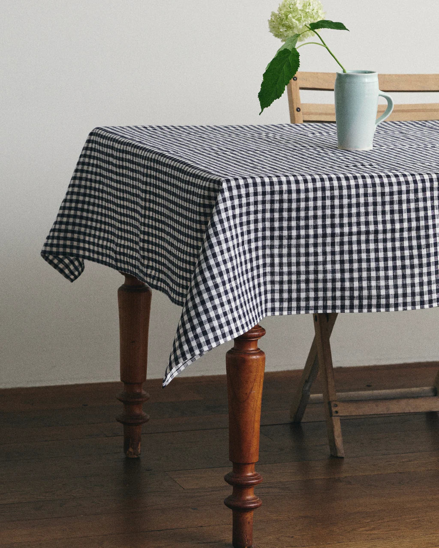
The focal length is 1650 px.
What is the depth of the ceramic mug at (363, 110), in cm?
344.1
